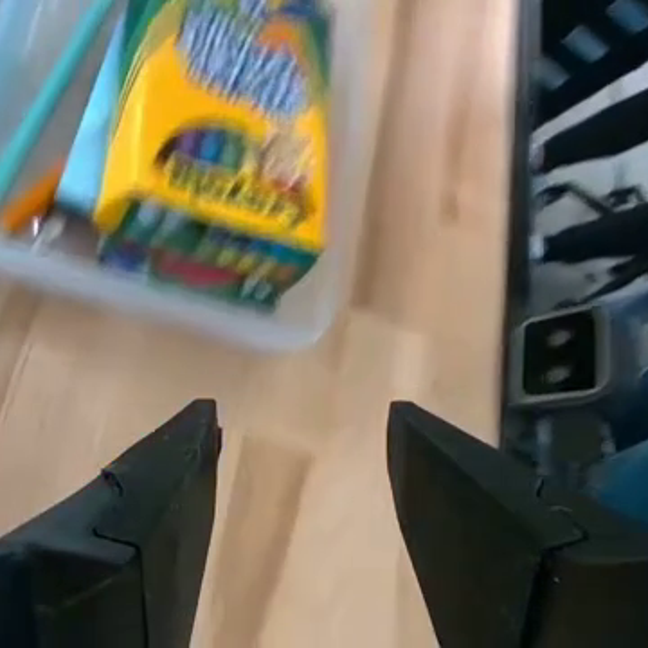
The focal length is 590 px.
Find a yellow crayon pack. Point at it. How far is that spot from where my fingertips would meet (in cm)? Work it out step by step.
Where the fingertips would meet: at (313, 432), depth ≈ 11.0 cm
Yellow crayon pack: at (213, 195), depth ≈ 18.0 cm
Ahead = object depth − fingertip depth = 18.0 − 11.0 = 7.0 cm
Right of the fingertips ≈ -2.4 cm
Down from the fingertips ≈ -6.1 cm
Total distance = √(ahead² + right² + down²) = √(7.0² + (-2.4)² + (-6.1)²) = 9.6 cm
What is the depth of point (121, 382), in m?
0.209
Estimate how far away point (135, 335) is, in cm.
21.5
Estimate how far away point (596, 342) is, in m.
0.252
